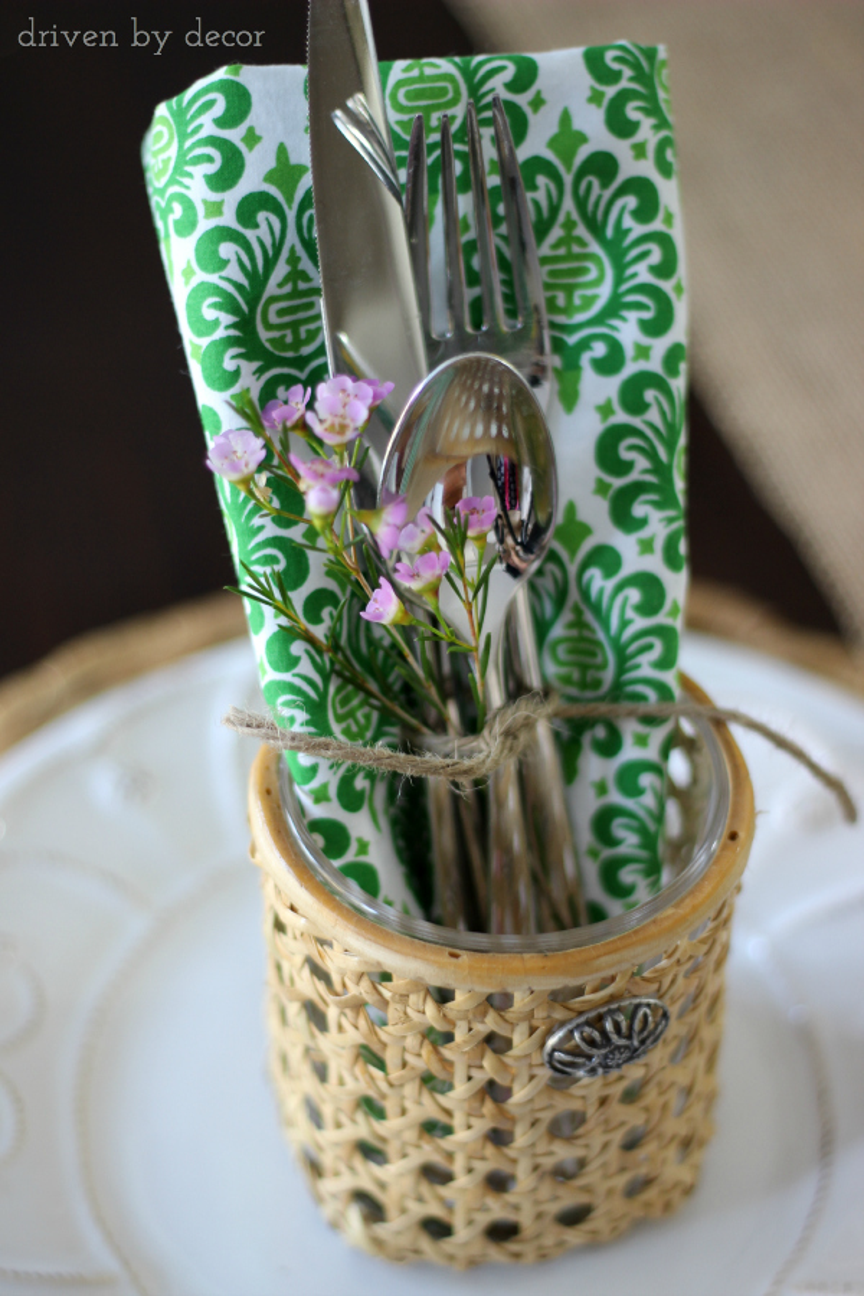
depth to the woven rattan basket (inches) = 13.2
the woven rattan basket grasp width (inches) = 3.5
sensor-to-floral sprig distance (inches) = 12.6
